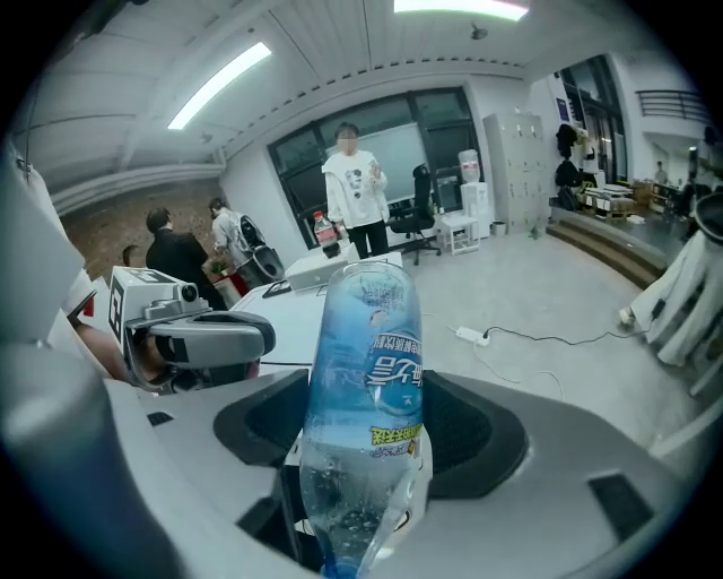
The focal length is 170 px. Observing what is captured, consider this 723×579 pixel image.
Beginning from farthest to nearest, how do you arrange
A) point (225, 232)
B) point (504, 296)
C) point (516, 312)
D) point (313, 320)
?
point (225, 232) > point (504, 296) > point (516, 312) > point (313, 320)

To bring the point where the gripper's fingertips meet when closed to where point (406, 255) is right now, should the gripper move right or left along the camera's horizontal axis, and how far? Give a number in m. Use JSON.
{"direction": "right", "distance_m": 0.673}

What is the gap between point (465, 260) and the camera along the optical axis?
1.918 m

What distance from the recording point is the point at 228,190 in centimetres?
253.4

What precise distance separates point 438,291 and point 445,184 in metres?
2.248

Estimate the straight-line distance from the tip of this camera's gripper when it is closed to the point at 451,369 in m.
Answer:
1.064

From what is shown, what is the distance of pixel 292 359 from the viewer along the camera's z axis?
0.319 metres

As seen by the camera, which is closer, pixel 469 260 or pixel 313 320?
pixel 313 320

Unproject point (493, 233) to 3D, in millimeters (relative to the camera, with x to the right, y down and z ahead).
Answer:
(2067, -882, 2280)

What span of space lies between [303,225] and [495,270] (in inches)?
126.89

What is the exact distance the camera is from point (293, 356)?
1.064 feet

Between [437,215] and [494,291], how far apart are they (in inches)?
66.62

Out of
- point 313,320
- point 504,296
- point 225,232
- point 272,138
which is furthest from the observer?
point 272,138

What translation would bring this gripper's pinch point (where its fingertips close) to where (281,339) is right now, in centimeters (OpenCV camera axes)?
(-19.0, 7.0, 27.9)

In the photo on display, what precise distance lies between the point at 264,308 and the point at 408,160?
3.140m

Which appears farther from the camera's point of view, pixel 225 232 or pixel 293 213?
pixel 293 213

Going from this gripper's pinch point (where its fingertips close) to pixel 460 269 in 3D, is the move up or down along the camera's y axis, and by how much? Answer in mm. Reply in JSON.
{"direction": "up", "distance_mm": 272}

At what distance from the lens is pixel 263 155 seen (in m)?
2.259

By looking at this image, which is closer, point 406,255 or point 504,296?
point 504,296

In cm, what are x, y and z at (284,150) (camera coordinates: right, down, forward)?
(-142.9, -250.0, 245.2)

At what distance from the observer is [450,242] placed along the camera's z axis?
236.1cm

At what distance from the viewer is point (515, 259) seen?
1599 mm

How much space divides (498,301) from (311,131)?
11.897 feet

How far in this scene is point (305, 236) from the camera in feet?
10.620

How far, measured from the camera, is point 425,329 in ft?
4.113

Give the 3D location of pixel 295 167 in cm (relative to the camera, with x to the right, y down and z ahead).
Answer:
(-122.6, -219.5, 261.8)

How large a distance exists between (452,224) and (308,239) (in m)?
2.603
